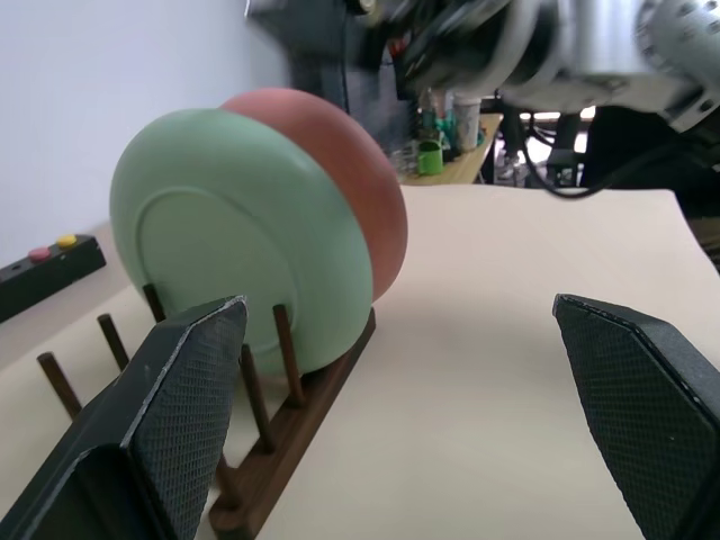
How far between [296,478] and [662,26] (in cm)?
31.9

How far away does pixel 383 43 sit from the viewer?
0.218 meters

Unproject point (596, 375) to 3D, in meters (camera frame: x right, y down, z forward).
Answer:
(0.045, 0.020, 0.084)

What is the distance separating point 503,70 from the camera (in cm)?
21.7

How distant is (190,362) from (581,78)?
241 mm

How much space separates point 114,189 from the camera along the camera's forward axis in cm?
27.3

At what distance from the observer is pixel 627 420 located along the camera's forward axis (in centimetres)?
7.5

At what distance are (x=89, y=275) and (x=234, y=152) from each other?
1.532ft

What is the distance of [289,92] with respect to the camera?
0.971 ft

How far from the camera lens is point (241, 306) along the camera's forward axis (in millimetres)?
100

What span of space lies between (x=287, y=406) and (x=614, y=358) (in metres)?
0.256

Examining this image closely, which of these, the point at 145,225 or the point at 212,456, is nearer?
the point at 212,456

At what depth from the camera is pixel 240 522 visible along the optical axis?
234 mm

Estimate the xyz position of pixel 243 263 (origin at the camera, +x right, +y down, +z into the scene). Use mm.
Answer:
(-68, -5, 257)

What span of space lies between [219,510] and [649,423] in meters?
0.237

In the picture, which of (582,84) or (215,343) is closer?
(215,343)

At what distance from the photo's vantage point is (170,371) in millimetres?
66

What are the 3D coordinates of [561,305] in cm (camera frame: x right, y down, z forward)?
(4.4, 0.7, 9.8)

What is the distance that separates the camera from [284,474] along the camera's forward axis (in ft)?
0.874

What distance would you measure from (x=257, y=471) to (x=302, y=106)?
0.744 feet

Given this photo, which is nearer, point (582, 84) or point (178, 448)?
point (178, 448)
